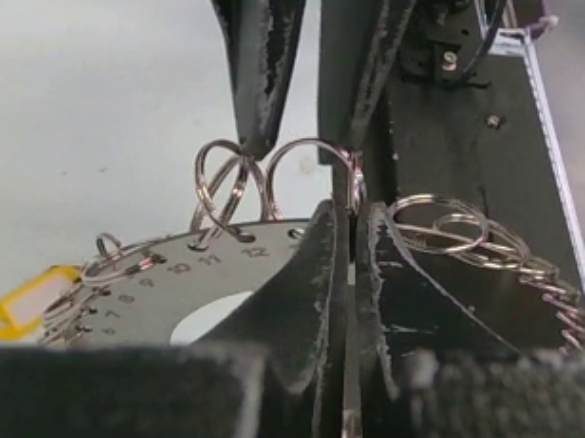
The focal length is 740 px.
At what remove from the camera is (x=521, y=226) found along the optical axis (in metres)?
0.48

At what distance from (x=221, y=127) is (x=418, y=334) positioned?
1.283 feet

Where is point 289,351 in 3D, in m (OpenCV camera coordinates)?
(0.000, 0.014, 0.081)

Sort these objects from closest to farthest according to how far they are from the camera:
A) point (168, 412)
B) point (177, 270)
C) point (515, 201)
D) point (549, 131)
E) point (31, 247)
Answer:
point (168, 412) → point (177, 270) → point (31, 247) → point (515, 201) → point (549, 131)

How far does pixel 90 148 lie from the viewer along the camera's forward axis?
0.44 metres

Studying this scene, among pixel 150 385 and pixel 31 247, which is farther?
pixel 31 247

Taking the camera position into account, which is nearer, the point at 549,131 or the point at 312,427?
the point at 312,427

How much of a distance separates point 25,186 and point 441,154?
257 millimetres

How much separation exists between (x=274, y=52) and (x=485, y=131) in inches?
15.48

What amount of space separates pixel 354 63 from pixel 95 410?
0.401ft

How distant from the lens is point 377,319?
0.09m

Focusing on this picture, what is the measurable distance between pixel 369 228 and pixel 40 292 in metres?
0.30

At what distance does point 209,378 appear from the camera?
36 mm

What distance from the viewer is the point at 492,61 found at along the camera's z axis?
21.49 inches

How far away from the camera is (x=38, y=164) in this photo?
0.43 meters

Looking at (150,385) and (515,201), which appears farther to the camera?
(515,201)

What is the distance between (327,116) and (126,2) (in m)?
0.38

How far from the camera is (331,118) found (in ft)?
0.52

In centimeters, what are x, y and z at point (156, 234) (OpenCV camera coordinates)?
(-7.4, 0.7, 42.1)

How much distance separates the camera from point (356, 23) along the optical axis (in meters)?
0.15

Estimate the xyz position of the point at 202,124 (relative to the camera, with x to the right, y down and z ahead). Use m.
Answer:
(-0.055, -0.059, 0.464)

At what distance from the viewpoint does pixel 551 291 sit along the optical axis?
0.17 metres

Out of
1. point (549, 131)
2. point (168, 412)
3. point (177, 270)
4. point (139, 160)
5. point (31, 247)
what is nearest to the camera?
point (168, 412)
